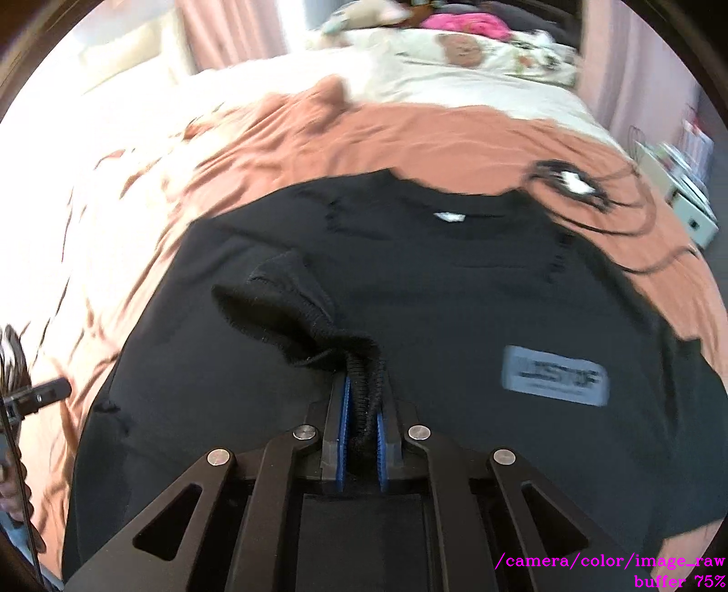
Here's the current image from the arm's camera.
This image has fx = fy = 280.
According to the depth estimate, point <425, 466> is 2.7 inches from the camera.
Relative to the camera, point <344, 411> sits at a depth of 3.6 inches.
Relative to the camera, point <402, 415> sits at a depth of 3.6 inches.
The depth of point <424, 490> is 2.6 inches.
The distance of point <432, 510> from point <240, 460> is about 2.2 inches.
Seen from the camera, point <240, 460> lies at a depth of 2.8 inches.
